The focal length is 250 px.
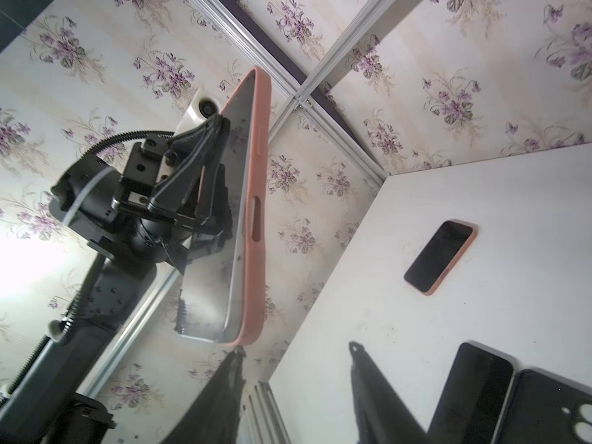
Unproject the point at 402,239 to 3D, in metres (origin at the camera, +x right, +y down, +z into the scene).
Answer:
(0.260, 0.039, 0.622)

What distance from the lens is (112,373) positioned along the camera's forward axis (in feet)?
2.07

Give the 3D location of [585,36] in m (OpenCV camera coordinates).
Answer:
(0.405, -0.242, 0.355)

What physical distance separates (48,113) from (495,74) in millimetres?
942

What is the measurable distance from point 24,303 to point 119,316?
50.5cm

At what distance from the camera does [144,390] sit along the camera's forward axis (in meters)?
0.66

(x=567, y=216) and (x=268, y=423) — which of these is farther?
(x=268, y=423)

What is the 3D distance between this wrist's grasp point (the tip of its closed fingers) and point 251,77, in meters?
0.15

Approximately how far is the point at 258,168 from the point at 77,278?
2.331 ft

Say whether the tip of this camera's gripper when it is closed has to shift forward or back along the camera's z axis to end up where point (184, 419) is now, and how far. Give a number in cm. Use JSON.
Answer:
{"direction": "back", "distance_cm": 3.3}

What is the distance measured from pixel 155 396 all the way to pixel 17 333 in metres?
0.34

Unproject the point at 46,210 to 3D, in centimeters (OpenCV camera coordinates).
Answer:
(-58.3, -2.5, 56.7)

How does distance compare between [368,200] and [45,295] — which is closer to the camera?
[45,295]

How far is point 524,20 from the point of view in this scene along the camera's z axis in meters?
0.38

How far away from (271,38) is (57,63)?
533mm

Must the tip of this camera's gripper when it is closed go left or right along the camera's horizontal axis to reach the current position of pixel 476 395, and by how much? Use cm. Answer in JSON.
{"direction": "right", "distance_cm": 23.8}

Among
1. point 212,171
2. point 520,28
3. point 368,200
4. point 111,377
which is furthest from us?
point 368,200

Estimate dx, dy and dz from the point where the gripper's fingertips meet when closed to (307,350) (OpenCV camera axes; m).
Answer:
(0.031, 0.267, 0.568)

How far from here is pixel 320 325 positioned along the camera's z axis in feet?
2.23

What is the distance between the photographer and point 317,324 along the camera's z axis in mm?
690

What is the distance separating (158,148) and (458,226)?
530 mm

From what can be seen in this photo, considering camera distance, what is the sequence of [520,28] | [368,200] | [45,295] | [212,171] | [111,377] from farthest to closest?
[368,200]
[111,377]
[45,295]
[520,28]
[212,171]

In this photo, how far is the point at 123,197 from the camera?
0.665 ft

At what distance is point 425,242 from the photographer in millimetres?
558

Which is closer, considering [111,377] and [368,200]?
[111,377]

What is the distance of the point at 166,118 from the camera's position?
654 millimetres

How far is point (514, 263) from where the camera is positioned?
1.295ft
